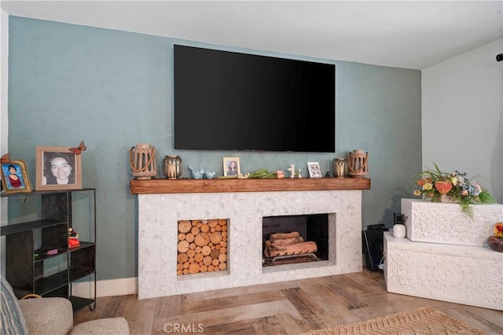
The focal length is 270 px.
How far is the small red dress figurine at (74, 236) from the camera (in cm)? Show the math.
Opposite edges: (71, 227), (73, 248)
Real span ≈ 16.6 cm
Span in pixels = √((73 − 71)² + (248 − 227)²) = 21 px
Depth = focal length × real span ÷ span in pixels = 270 × 16.6 ÷ 21 = 213.4 cm
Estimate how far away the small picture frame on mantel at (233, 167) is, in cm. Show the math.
Opposite edges: (231, 157), (231, 177)
Real span ≈ 20.8 cm
Span in pixels = 177 − 157 = 20 px
Depth = focal length × real span ÷ span in pixels = 270 × 20.8 ÷ 20 = 280.8 cm
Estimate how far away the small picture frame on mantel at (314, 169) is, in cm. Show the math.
Opposite edges: (314, 161), (314, 178)
Real span ≈ 18.4 cm
Span in pixels = 178 − 161 = 17 px
Depth = focal length × real span ÷ span in pixels = 270 × 18.4 ÷ 17 = 292.2 cm
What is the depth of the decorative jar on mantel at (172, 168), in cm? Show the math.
Opposite edges: (173, 154), (173, 178)
Real span ≈ 22.2 cm
Span in pixels = 178 − 154 = 24 px
Depth = focal length × real span ÷ span in pixels = 270 × 22.2 ÷ 24 = 249.8 cm
